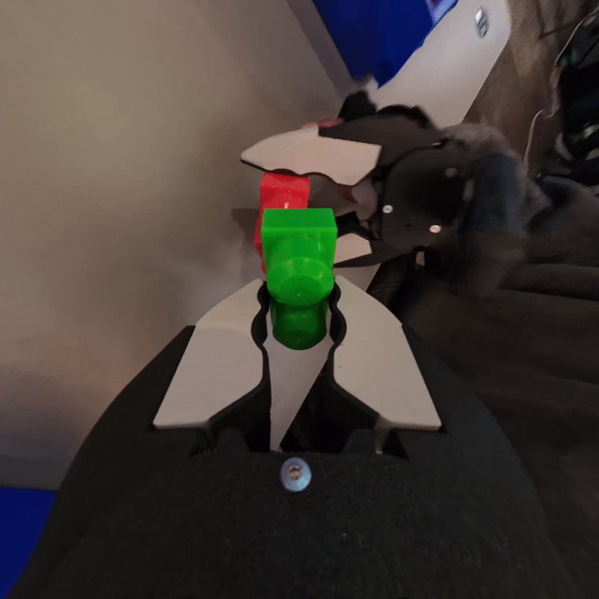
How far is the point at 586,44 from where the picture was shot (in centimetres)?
194.5

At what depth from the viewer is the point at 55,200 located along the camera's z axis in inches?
7.19

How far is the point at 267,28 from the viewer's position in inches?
9.23

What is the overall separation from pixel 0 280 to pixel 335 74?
1.166 ft

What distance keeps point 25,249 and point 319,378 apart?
1.208 feet

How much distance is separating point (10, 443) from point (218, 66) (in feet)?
1.142

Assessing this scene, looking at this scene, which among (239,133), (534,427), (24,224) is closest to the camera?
(24,224)

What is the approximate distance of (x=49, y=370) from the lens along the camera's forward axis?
19.6cm

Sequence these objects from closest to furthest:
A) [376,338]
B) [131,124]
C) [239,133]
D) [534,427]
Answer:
[376,338] < [131,124] < [239,133] < [534,427]

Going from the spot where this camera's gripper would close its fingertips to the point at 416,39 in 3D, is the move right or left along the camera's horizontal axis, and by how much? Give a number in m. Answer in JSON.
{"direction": "right", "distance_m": 0.101}

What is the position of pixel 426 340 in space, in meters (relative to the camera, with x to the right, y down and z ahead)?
(0.185, 0.060, 0.367)

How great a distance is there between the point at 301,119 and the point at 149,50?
138 mm

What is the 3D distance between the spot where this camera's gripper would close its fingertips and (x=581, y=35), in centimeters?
349.8

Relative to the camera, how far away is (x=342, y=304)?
4.09 inches

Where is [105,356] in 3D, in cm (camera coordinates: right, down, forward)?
(-16.4, 4.8, 21.3)

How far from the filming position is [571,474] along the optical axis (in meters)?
0.246

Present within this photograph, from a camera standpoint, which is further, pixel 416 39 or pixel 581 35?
pixel 581 35

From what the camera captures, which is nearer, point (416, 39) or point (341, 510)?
point (341, 510)

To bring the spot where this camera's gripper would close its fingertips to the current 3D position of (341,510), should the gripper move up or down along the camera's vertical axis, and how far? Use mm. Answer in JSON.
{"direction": "down", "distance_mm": 47}

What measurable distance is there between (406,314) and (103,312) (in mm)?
372

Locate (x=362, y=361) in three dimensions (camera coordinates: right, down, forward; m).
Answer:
(0.020, 0.019, 0.078)

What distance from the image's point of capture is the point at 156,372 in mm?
75

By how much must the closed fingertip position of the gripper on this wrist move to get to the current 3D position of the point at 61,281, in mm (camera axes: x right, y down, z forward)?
(-180, -4, 48)

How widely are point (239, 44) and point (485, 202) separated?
0.252m

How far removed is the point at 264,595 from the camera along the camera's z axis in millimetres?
36

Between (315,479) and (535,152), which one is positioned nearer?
(315,479)

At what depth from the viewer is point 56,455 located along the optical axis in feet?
0.677
